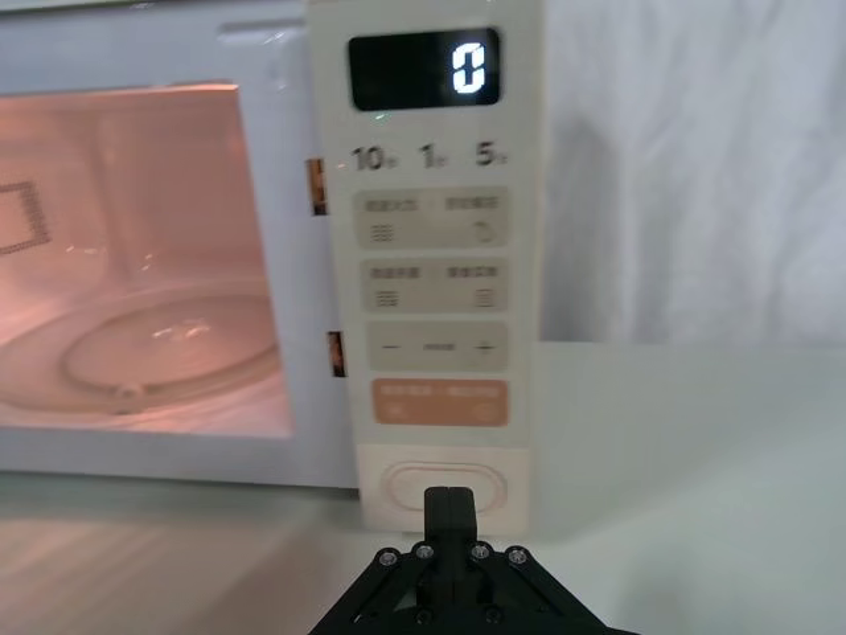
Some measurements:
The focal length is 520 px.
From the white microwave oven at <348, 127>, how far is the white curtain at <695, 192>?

431 mm

